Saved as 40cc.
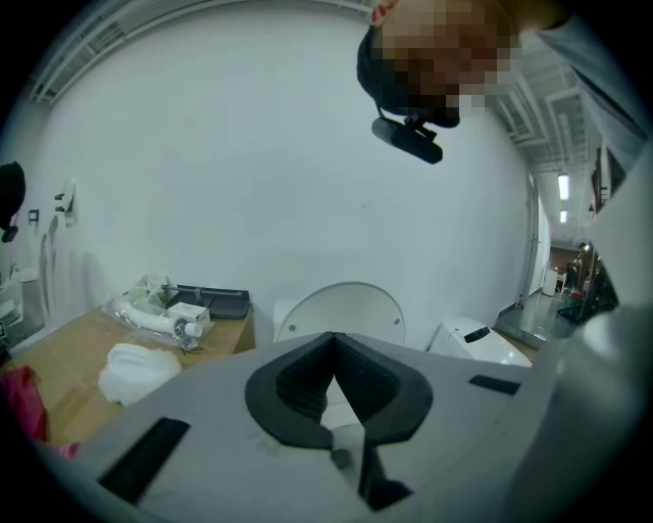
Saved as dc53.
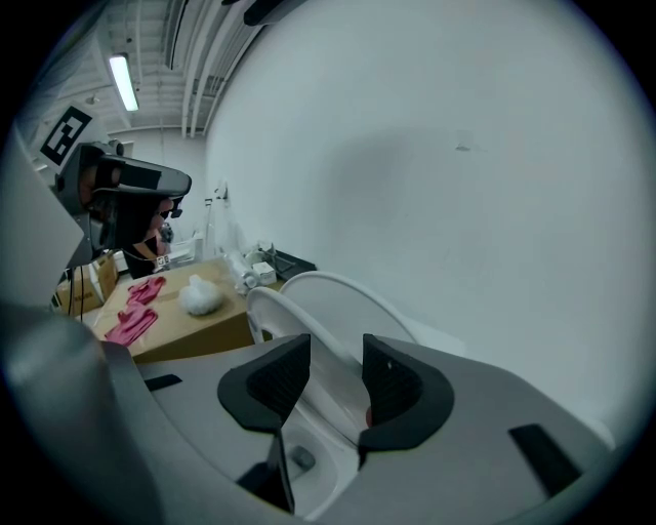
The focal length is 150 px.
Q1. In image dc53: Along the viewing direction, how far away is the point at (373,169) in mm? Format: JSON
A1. {"result_mm": 324}

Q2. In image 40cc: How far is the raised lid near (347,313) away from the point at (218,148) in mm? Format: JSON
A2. {"result_mm": 656}

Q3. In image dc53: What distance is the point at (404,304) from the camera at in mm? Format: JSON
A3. {"result_mm": 339}

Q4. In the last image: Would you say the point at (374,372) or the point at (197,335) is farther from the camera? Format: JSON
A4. {"result": "point at (197,335)"}

